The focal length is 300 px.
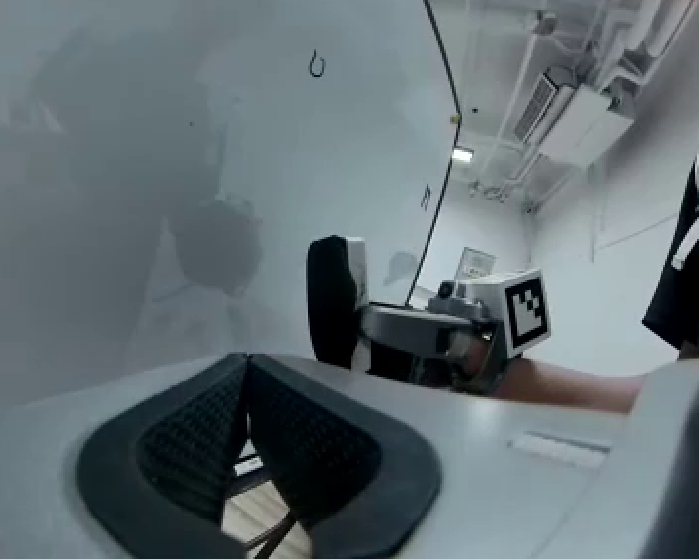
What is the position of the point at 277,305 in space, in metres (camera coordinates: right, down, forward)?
(-0.087, 0.033, 0.366)

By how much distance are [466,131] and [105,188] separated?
14.611 feet

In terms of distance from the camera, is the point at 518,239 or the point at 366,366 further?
the point at 518,239

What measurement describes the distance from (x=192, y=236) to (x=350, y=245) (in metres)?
0.13

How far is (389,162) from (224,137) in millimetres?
362

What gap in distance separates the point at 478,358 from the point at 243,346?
241mm

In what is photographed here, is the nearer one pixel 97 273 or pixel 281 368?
pixel 281 368

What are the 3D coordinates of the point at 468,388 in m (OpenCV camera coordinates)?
(0.107, 0.096, 0.275)

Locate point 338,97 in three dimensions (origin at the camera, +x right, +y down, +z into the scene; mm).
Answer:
(-2, -222, 332)

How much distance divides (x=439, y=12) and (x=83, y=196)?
321.8cm

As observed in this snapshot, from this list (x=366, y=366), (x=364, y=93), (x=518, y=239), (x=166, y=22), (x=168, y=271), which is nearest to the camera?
(x=166, y=22)

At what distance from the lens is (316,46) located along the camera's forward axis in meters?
0.27

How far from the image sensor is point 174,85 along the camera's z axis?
16.0 centimetres

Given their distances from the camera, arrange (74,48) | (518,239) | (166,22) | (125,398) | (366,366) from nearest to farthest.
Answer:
(125,398)
(74,48)
(166,22)
(366,366)
(518,239)

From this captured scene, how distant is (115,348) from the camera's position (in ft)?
0.64

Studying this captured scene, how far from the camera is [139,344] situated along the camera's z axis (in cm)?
21.4

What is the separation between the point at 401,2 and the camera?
0.41 meters

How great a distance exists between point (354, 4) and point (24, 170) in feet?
1.39

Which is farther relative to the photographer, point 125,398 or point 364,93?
point 364,93

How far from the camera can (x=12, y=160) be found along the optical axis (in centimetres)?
8.9

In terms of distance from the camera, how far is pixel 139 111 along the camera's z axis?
146mm

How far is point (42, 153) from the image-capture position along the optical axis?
10.3 centimetres

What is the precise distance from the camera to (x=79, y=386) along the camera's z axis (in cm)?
17.7
